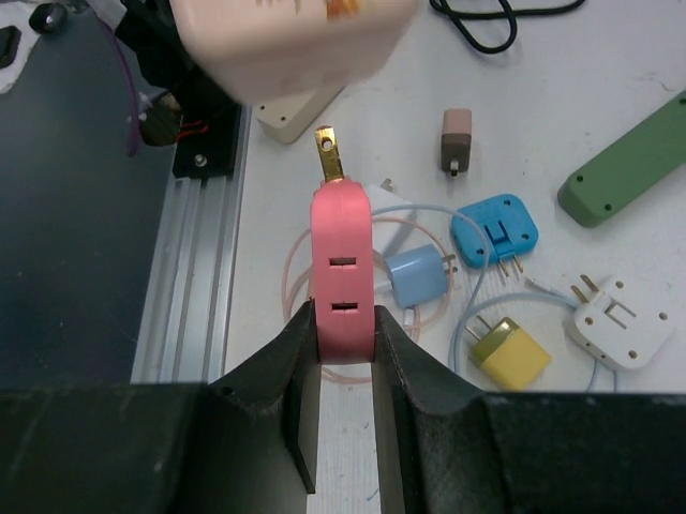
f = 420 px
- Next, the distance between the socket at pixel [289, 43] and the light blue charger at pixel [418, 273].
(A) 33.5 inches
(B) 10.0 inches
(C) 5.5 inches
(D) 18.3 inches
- B
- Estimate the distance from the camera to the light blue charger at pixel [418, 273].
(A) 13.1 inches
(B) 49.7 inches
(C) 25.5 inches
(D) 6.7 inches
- A
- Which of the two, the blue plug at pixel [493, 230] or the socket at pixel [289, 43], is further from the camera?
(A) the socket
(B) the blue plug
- B
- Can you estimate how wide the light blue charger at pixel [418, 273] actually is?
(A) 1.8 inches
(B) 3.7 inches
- A
